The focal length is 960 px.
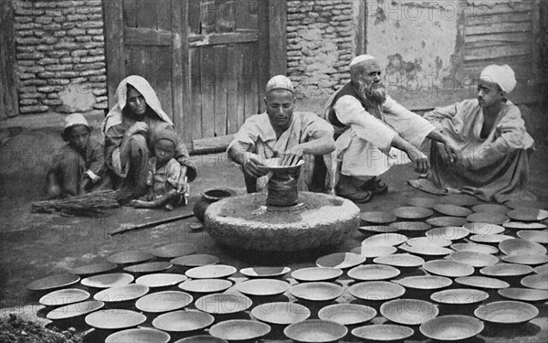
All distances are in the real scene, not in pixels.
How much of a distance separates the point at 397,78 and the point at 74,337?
7.13m

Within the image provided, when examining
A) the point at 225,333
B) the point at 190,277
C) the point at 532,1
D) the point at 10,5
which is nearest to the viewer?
the point at 225,333

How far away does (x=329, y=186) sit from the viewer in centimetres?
892

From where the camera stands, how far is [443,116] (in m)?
9.86

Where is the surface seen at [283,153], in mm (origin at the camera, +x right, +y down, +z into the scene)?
(82, -155, 8133)

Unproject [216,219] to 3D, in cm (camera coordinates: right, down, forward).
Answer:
(-45, 38, 755)

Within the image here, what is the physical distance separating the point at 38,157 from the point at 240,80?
2.60 m

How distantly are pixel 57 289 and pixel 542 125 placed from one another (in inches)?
295

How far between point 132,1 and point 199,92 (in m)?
1.33

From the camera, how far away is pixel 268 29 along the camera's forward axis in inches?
451

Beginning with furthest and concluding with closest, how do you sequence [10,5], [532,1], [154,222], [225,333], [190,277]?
[532,1] > [10,5] > [154,222] > [190,277] > [225,333]

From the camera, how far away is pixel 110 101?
35.3ft

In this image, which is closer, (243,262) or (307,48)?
(243,262)

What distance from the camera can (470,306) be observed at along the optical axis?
258 inches

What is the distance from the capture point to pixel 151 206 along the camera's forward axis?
920cm

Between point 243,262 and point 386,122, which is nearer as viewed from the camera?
point 243,262

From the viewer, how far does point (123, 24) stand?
1071 centimetres

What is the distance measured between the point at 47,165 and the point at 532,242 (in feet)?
17.2

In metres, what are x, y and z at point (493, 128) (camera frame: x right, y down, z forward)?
(2.18, -0.43, 9.50)

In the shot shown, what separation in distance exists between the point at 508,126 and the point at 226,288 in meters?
3.79

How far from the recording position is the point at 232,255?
25.6ft

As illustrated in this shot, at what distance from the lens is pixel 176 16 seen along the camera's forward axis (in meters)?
10.9
